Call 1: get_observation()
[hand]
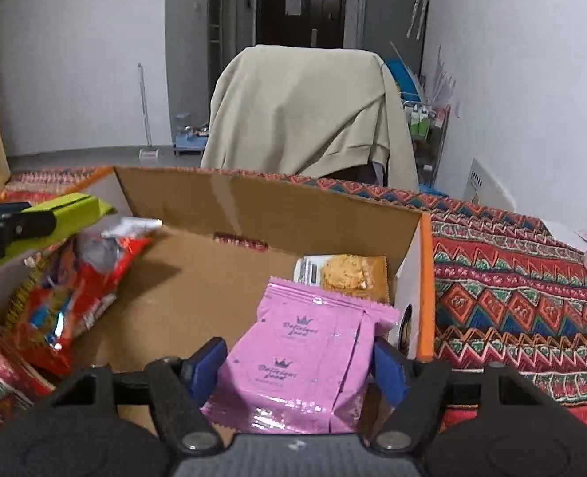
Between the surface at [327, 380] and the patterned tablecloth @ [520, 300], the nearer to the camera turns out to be the surface at [327, 380].
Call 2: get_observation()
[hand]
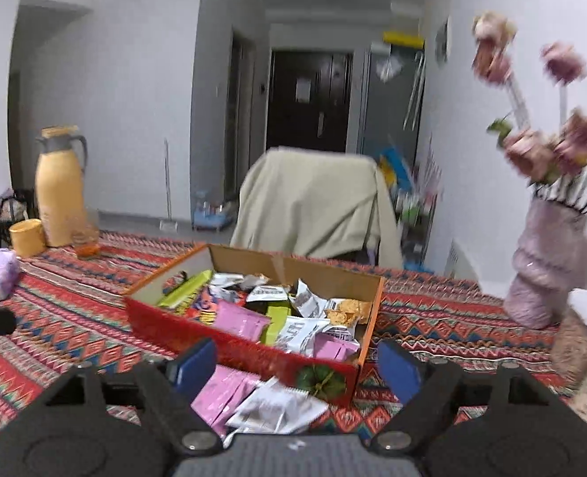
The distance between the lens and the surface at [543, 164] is 0.339 m.
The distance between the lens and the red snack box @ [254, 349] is 0.339 m.
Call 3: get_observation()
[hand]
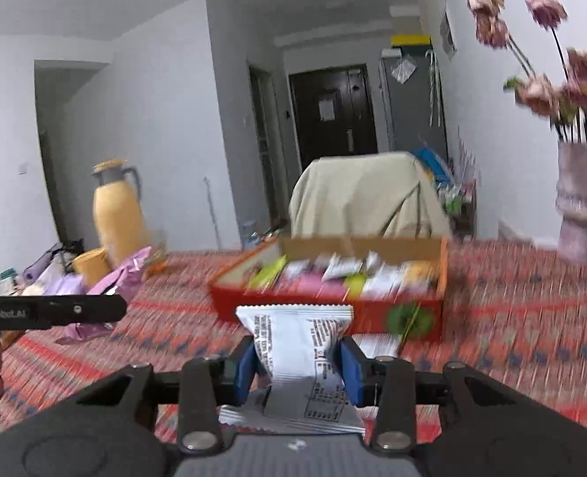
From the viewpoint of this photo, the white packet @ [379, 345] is 0.355 m away.
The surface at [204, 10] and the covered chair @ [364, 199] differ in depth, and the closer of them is the covered chair @ [364, 199].
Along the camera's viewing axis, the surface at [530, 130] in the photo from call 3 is 0.901 m out.
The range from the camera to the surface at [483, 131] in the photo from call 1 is 1.075 m.
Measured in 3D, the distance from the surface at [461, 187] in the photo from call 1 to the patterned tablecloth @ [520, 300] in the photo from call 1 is 1.167 m.
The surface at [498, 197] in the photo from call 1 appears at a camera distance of 0.890 m.
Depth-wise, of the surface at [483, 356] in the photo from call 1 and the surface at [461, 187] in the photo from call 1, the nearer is the surface at [483, 356] in the photo from call 1.
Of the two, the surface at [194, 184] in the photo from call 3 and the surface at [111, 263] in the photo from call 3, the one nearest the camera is the surface at [111, 263] in the photo from call 3.
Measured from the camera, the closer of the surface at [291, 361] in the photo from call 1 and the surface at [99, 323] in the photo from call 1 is the surface at [291, 361] in the photo from call 1.
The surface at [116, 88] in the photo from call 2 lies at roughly 2.636 m from the camera.
